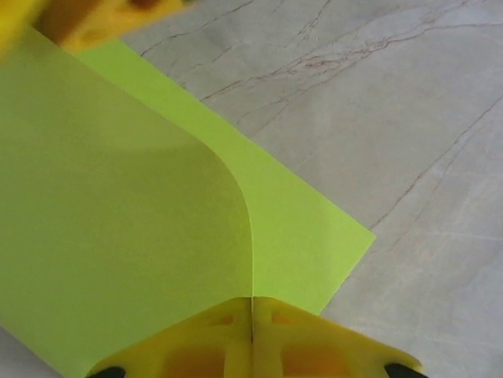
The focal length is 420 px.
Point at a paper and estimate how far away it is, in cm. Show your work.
Pixel: (96, 212)
Edge pixels: (3, 325), (182, 92)
Apparent span = √((182 - 3)² + (325 - 92)²) = 294 px
True span ≈ 9.5 cm
Depth = focal length × true span / apparent span = 420 × 9.5 / 294 = 13.6 cm
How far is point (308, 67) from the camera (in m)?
0.139
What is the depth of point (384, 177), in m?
0.136
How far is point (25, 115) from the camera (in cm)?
13.5
